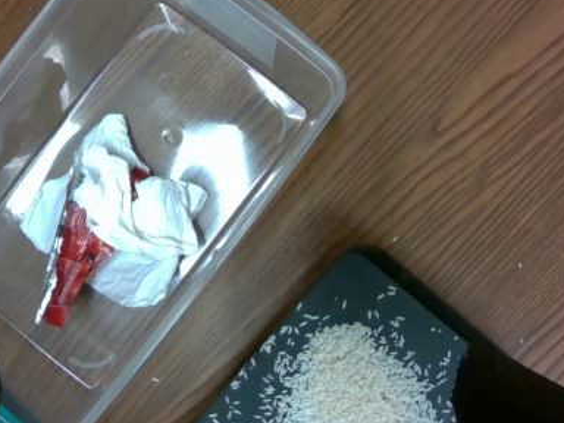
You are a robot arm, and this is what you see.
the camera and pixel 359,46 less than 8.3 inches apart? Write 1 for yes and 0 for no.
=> 0
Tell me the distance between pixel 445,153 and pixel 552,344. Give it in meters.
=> approximately 0.168 meters
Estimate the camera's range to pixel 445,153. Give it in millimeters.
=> approximately 391 millimeters
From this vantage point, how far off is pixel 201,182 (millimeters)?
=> approximately 382 millimeters
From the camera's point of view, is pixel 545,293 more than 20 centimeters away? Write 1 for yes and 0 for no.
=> 1
